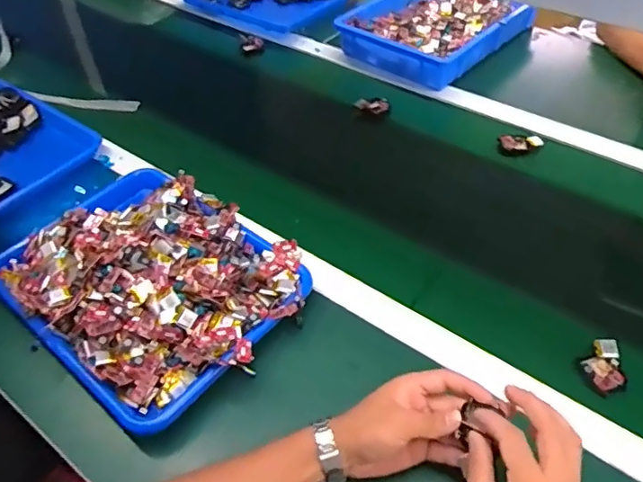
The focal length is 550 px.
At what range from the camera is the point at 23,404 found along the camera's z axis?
60.3cm

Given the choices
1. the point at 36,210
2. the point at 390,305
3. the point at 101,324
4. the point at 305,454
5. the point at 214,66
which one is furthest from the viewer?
the point at 214,66

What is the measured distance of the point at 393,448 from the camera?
1.528 feet

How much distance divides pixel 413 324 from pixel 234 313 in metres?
0.202

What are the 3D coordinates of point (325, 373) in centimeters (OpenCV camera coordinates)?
(0.4, 14.3, 59.7)

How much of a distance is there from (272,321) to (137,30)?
1.136 m

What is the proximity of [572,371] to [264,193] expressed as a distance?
79.0 centimetres

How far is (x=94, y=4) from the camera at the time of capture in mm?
1408

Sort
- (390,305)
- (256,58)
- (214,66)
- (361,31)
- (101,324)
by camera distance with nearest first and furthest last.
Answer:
(101,324), (390,305), (361,31), (256,58), (214,66)

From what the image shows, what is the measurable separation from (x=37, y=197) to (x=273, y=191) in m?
0.527

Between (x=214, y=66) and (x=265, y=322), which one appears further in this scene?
(x=214, y=66)

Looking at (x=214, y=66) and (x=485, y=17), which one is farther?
(x=214, y=66)

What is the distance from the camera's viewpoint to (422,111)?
859mm

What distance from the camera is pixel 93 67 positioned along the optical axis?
1.612m

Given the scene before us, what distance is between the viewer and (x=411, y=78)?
35.93 inches

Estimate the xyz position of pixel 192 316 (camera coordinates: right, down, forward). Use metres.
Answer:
(-0.131, 0.078, 0.567)

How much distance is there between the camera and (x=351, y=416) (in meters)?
0.478

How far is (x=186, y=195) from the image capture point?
69.8 cm

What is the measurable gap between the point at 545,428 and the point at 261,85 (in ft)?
4.487

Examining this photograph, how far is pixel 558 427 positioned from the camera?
410 millimetres

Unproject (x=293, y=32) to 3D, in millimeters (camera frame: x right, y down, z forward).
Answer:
(-52, -387, 1028)

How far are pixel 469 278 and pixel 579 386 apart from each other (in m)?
0.157

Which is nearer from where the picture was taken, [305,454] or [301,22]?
[305,454]
